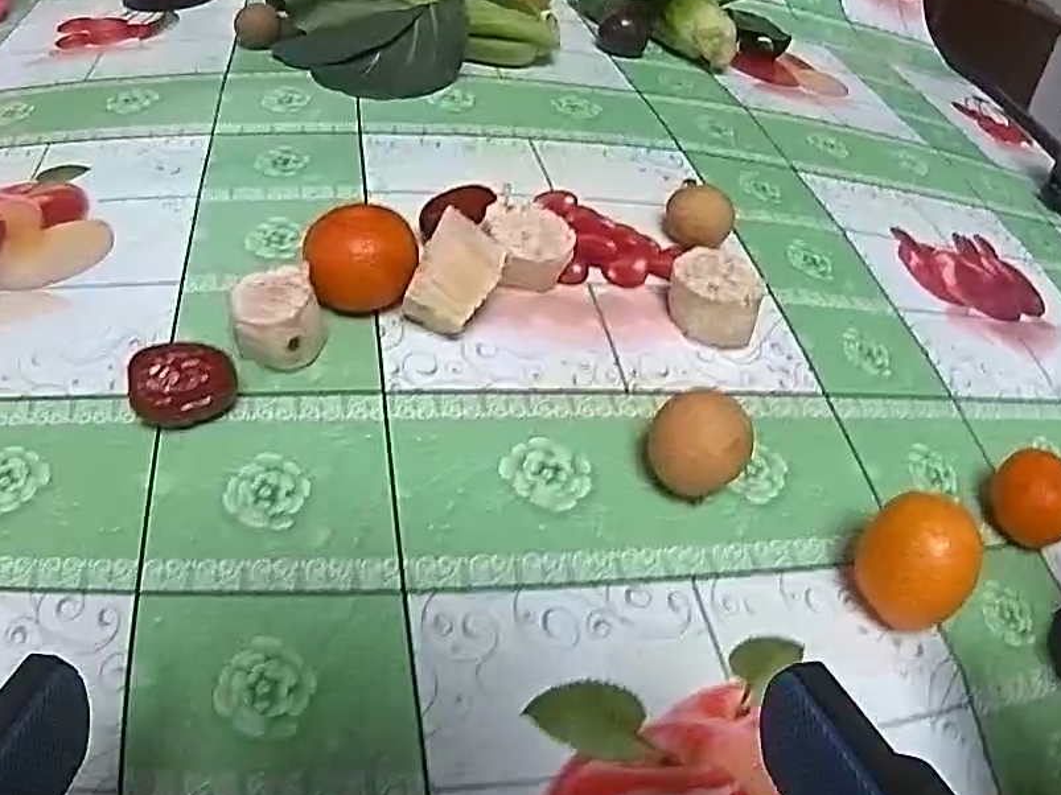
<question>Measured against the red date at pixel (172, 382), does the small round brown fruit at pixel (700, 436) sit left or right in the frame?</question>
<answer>Right.</answer>
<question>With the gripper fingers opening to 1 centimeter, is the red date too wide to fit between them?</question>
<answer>Yes.</answer>
